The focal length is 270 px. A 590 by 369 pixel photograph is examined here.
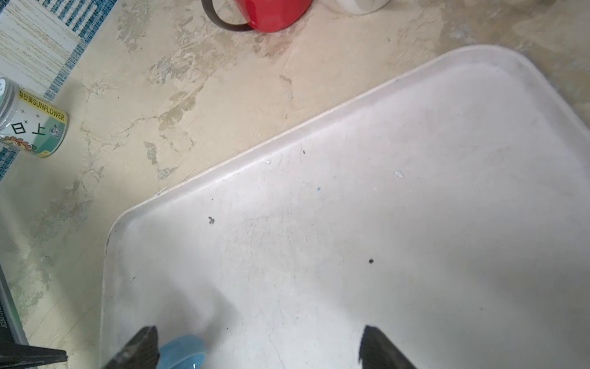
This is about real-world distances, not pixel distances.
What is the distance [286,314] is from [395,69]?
0.20 m

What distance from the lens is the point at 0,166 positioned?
18.60 inches

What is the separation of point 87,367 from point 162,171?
0.20 metres

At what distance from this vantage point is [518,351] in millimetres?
159

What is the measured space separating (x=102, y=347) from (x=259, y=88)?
27.8cm

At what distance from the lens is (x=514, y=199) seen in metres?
0.18

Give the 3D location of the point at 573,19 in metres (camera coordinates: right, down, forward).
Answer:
(0.181, -0.102, 0.209)

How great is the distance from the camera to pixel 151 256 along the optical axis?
0.26 metres

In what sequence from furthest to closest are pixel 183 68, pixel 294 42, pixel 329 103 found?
1. pixel 183 68
2. pixel 294 42
3. pixel 329 103

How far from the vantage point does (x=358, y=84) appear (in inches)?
9.72

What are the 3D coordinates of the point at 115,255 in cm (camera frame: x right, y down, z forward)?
(-19.3, 7.2, 27.0)

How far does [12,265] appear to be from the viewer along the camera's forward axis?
1.097ft

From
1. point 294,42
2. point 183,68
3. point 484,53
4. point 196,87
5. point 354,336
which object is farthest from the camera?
point 183,68

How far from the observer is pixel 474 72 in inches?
8.43

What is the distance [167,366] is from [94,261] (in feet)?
0.65

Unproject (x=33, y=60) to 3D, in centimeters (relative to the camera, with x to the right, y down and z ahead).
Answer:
(-49.5, -22.1, 46.0)

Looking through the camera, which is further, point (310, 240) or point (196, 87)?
point (196, 87)

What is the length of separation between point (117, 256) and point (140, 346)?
24.3 centimetres

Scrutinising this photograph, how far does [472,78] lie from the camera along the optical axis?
8.38 inches

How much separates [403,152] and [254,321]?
0.529ft

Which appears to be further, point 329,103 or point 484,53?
point 329,103

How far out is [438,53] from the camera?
233 mm

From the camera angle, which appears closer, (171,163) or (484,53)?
(484,53)
